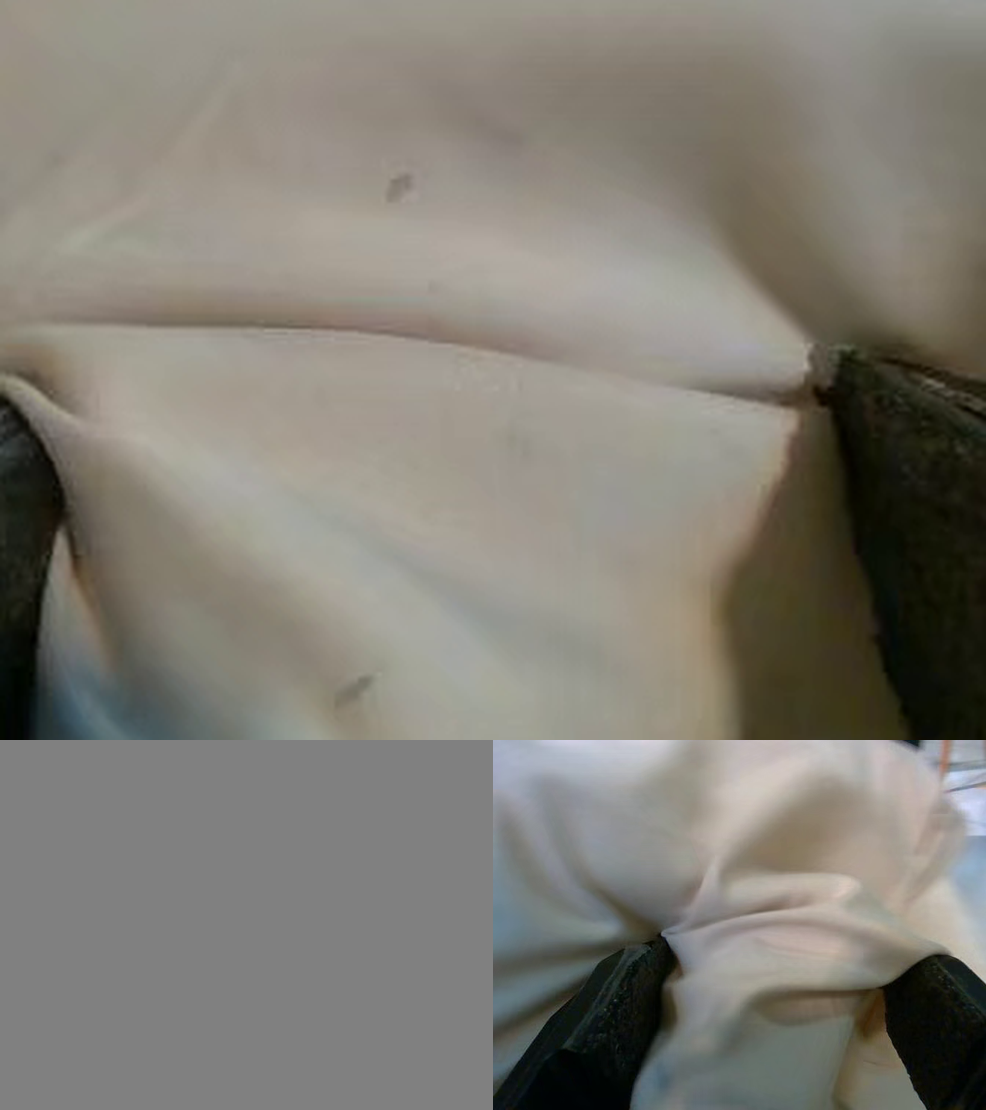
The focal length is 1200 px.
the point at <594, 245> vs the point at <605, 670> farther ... The point at <594, 245>
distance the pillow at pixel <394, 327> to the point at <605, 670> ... 33 millimetres
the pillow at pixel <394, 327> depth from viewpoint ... 104 millimetres
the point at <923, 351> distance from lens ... 111 millimetres
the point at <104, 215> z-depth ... 109 millimetres
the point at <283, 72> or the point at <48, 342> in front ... The point at <48, 342>
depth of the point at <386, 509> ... 91 millimetres
